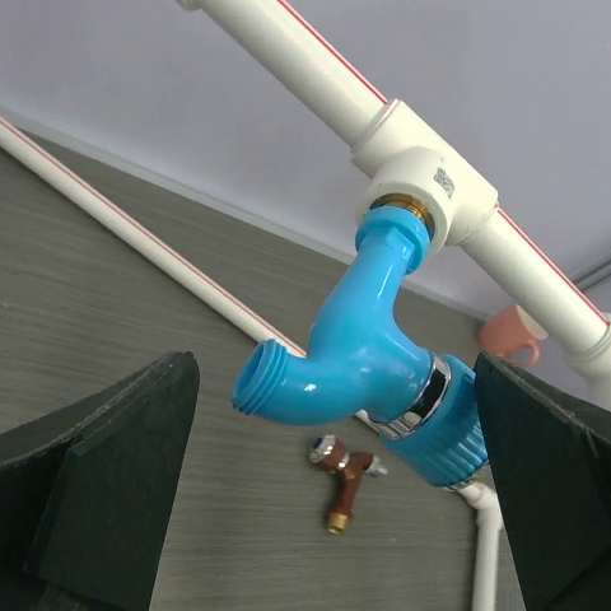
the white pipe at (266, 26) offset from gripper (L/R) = left by 27mm
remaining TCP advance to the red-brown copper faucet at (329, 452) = 149mm
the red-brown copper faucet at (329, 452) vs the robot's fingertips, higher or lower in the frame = lower
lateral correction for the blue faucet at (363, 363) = right by 8mm
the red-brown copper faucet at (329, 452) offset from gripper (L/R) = left by 14mm
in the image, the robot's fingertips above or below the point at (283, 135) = below
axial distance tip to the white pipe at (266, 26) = 131mm
